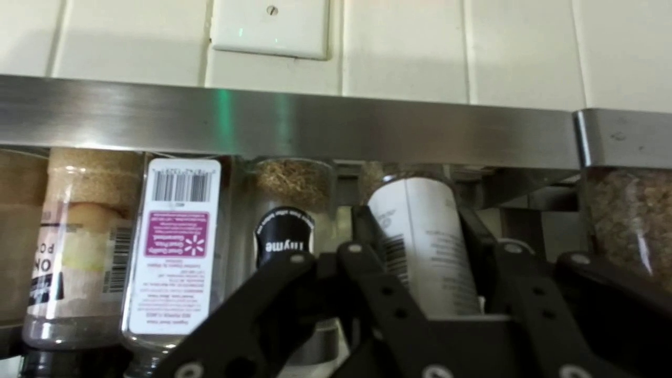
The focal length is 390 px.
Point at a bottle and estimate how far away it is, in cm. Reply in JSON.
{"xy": [439, 252], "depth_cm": 13.6}
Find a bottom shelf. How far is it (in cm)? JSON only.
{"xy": [315, 117], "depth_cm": 13.9}
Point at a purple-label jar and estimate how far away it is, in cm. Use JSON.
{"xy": [180, 252], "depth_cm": 15.4}
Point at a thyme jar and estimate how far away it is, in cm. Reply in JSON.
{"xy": [285, 236], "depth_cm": 16.0}
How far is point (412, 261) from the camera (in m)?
0.135
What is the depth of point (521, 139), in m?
0.147
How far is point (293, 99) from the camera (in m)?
0.139
